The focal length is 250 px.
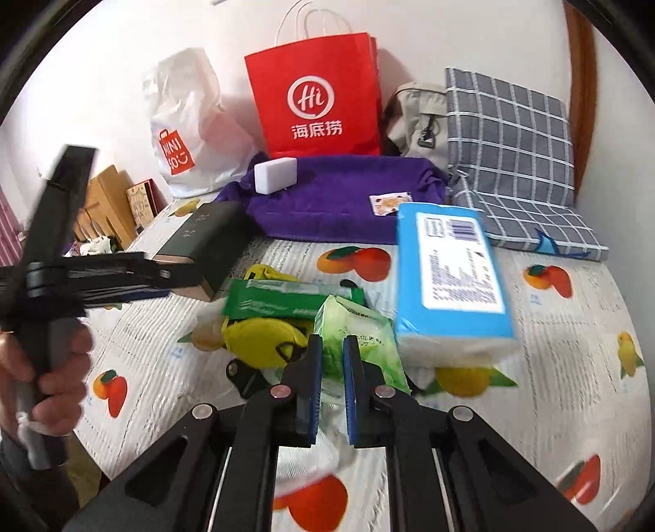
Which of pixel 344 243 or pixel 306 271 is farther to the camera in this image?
pixel 344 243

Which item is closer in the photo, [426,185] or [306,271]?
[306,271]

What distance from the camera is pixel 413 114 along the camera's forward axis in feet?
1.190

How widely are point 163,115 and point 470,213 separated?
1.755ft

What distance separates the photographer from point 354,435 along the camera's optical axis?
6.3cm

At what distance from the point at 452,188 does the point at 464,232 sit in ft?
0.541

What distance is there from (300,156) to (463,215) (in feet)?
1.144

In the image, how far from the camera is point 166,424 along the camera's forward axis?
16.8 cm

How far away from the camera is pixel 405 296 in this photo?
172 millimetres

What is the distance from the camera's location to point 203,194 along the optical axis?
0.489 meters

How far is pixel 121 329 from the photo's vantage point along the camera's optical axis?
252mm

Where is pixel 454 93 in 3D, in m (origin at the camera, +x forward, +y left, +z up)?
(0.270, -0.182, 0.279)

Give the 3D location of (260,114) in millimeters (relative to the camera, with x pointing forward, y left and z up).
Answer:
(401, 141, 319)

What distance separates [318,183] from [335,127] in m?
0.112

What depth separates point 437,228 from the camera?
0.215 metres

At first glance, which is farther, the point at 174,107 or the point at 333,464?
the point at 174,107

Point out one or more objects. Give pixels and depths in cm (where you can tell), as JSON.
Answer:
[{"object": "dark green wipes pack", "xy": [287, 300], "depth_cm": 19.6}, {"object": "beige bag", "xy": [422, 118], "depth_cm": 36.1}, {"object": "yellow pouch", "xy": [262, 340], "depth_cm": 17.2}, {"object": "purple towel", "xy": [340, 196], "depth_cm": 38.2}, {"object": "pale green tissue pack", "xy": [355, 336]}, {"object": "blue tissue pack", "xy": [448, 274], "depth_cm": 17.8}]

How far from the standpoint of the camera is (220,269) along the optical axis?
0.278 metres
